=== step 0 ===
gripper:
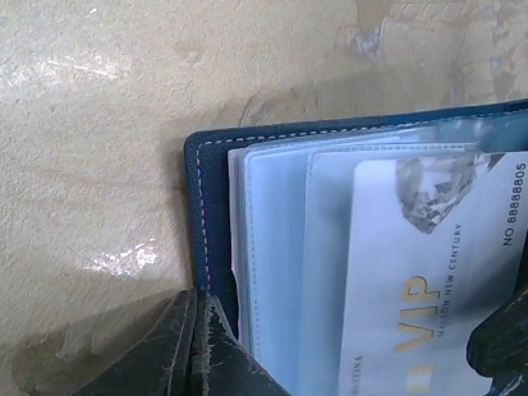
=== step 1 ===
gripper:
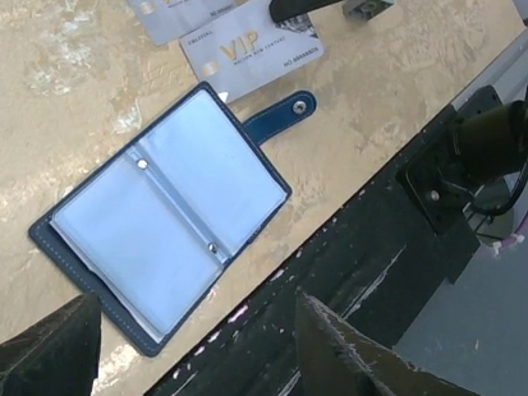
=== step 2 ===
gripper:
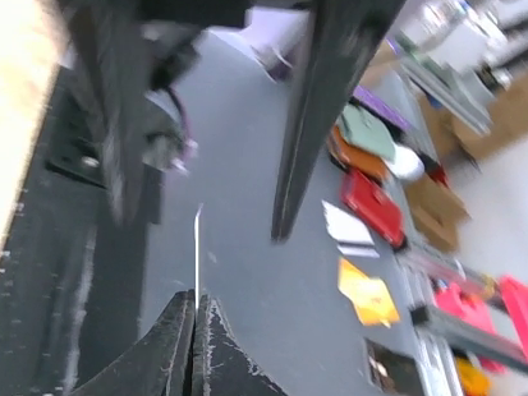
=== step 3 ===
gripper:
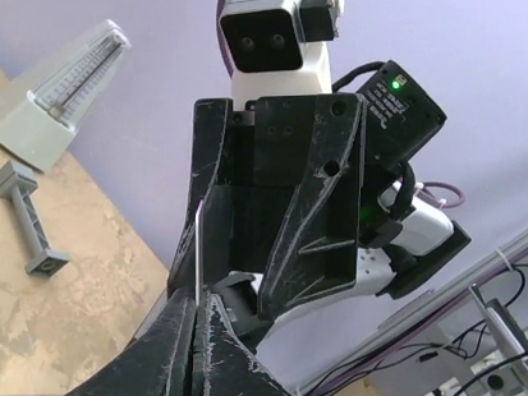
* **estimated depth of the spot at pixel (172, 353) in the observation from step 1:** 296 mm.
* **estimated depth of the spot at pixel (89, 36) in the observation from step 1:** 308 mm.
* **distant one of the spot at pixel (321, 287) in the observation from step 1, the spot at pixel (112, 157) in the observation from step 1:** The spot at pixel (321, 287) in the observation from step 1.
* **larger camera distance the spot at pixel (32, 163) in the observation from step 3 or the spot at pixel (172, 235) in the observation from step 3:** The spot at pixel (172, 235) in the observation from step 3.
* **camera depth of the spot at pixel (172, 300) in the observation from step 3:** 133 mm.
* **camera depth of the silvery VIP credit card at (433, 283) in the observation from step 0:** 150 mm.
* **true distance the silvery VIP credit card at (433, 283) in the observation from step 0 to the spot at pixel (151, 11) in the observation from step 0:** 112 mm.
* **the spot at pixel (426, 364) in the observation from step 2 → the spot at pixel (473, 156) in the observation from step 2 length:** 2545 mm.
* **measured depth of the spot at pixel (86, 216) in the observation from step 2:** 397 mm.
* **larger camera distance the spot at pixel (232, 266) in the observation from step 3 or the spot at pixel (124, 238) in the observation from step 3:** The spot at pixel (124, 238) in the observation from step 3.
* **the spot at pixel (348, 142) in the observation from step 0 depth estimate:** 145 mm.
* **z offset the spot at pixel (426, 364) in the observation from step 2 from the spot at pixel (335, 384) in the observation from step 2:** 135 mm.
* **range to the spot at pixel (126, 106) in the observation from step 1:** 312 mm.
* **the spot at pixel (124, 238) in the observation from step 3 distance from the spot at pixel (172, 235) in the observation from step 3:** 95 mm.
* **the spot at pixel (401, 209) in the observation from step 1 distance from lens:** 442 mm.
